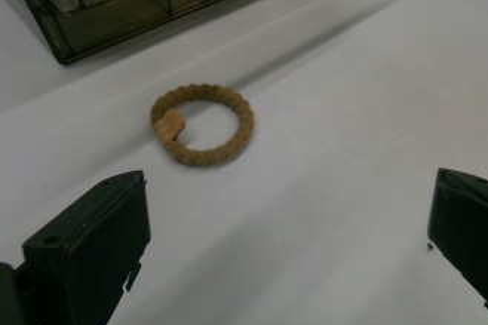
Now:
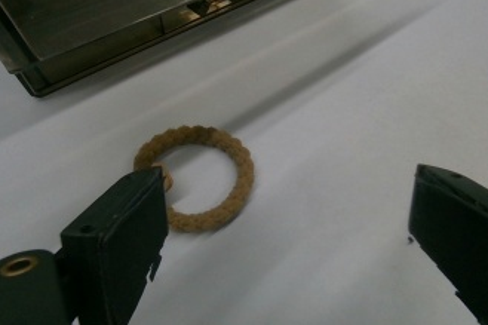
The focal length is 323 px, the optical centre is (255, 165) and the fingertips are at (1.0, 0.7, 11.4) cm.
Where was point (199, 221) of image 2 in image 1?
[209, 155]
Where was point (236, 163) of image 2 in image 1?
[238, 113]
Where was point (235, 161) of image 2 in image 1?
[237, 112]
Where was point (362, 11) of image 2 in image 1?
out of view
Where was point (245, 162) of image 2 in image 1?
[246, 111]
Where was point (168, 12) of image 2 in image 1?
out of view
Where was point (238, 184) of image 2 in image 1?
[240, 128]
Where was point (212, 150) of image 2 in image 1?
[217, 105]
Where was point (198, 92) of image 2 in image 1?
[203, 60]
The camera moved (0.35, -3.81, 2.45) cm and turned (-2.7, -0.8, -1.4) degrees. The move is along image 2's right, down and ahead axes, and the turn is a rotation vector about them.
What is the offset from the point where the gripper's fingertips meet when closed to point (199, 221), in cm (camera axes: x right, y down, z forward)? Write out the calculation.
Match in image 1: (209, 155)
Lens distortion: small
Corrected for the turn = (209, 155) rotated by (2.7, 0.8, 1.4) degrees = (214, 139)
Parallax in y = 139 - 221 = -82 px
Pixels from centre = 139 - 165 = -26 px
Depth = (focal length * move down - pixels from centre * move ahead) / parallax = (323 * (-3.81) - (-26) * 2.45) / (-82) = (-1230.63 - (-63.7)) / (-82) = -1166.93 / (-82) = 14.2 cm
Right of the camera = (x - centre x) * depth / focal length = (199 - 255) * 14.2 / 323 = -2.5 cm
Down from the camera = (y - centre y) * depth / focal length = (221 - 165) * 14.2 / 323 = 2.5 cm
From the fingertips = (right, down, depth) - fingertips = (-2.5, 2.5, 14.2) - (1.0, 0.7, 11.4) = (-3.5, 1.8, 2.8) cm
Would the fingertips close on that exact spot? no
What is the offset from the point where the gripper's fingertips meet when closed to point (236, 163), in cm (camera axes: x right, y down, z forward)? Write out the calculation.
Match in image 1: (238, 113)
Lens distortion: small
Corrected for the turn = (238, 113) rotated by (2.7, 0.8, 1.4) degrees = (244, 97)
Parallax in y = 97 - 163 = -66 px
Pixels from centre = 97 - 165 = -68 px
Depth = (focal length * move down - pixels from centre * move ahead) / parallax = (323 * (-3.81) - (-68) * 2.45) / (-66) = (-1230.63 - (-166.6)) / (-66) = -1064.03 / (-66) = 16.1 cm
Right of the camera = (x - centre x) * depth / focal length = (236 - 255) * 16.1 / 323 = -0.9 cm
Down from the camera = (y - centre y) * depth / focal length = (163 - 165) * 16.1 / 323 = -0.1 cm
From the fingertips = (right, down, depth) - fingertips = (-0.9, -0.1, 16.1) - (1.0, 0.7, 11.4) = (-1.9, -0.8, 4.7) cm
Would the fingertips close on that exact spot? no
